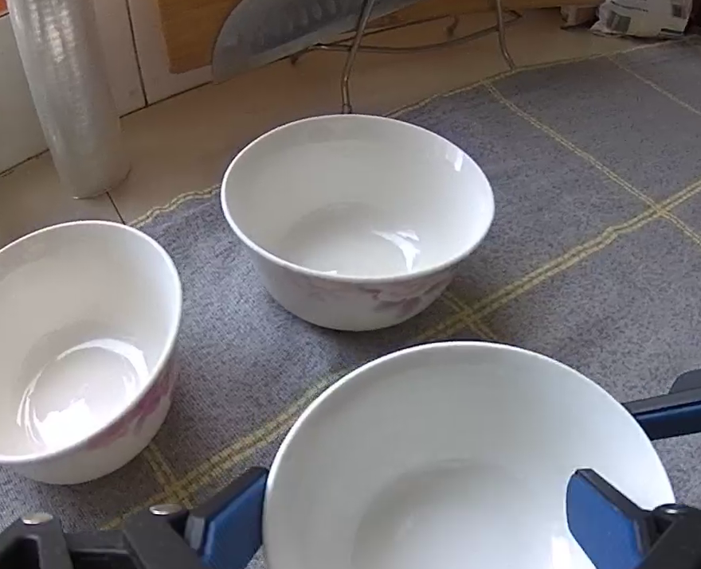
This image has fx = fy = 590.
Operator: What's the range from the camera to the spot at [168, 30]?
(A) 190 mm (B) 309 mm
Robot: B
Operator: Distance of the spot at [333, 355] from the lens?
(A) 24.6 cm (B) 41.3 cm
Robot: A
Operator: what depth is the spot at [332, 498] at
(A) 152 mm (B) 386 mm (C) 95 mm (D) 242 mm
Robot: A
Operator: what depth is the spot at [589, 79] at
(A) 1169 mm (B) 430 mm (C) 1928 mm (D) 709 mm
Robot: B
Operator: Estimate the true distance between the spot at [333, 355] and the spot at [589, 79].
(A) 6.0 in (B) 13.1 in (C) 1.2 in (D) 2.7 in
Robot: B
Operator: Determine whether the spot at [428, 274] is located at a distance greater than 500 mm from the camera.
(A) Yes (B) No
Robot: B
